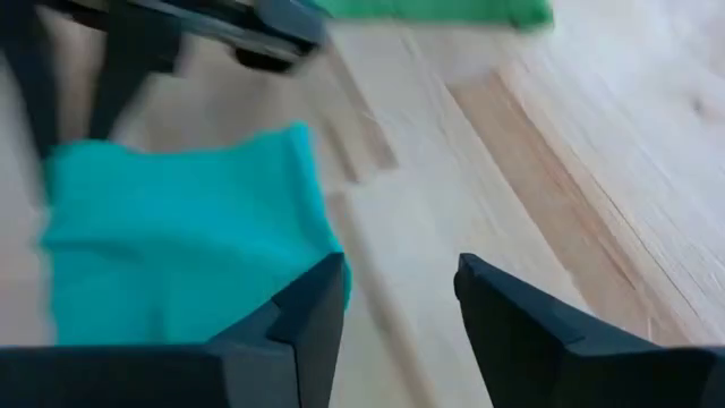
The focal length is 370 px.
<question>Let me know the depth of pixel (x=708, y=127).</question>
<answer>I'd say 0.186 m.</answer>
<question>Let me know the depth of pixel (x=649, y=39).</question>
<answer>I'd say 0.209 m.</answer>
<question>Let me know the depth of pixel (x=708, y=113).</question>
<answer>I'd say 0.189 m.</answer>
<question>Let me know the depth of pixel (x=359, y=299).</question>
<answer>I'd say 0.167 m.</answer>
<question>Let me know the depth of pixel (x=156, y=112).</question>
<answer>I'd say 0.214 m.</answer>
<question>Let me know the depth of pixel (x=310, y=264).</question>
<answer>I'd say 0.122 m.</answer>
